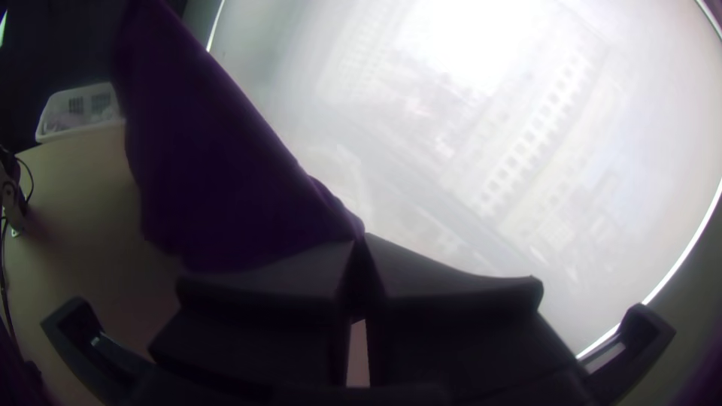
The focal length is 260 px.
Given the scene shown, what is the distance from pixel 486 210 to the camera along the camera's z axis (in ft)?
2.031

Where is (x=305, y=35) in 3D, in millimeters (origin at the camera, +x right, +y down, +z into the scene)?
(-169, -411, 688)

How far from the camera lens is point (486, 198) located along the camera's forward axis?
24.02 inches

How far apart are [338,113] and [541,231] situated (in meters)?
0.653

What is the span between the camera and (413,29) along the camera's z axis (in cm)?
55.6

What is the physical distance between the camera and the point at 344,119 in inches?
28.53

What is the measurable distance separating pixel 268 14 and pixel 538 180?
0.951 metres

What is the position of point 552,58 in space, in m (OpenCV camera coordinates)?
(0.431, -0.258, 0.423)

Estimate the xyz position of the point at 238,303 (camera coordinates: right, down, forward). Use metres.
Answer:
(-0.021, 0.022, 0.036)

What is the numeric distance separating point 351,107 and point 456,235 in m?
0.461

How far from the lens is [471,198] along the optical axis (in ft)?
2.067

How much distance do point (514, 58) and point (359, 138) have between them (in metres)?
0.464

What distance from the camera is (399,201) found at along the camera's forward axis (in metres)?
0.716

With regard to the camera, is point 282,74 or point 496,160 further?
point 282,74

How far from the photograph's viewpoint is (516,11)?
1.396ft

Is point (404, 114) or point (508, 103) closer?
point (508, 103)

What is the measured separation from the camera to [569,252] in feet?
1.635

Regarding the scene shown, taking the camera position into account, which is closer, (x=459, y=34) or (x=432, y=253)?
(x=459, y=34)

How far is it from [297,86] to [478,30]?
21.45 inches

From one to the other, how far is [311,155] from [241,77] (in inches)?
16.38

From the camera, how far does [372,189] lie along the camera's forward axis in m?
0.740
